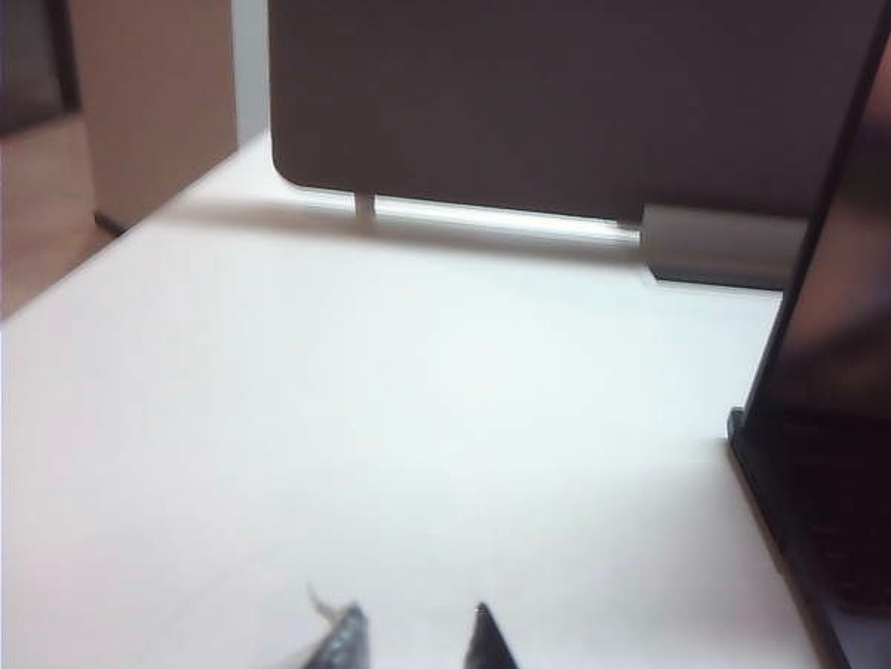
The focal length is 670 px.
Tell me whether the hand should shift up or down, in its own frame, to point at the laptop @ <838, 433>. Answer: down
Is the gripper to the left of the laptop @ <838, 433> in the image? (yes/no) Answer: Yes.
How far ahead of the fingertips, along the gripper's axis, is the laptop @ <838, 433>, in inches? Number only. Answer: 10.7
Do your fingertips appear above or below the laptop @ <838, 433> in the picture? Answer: Below.
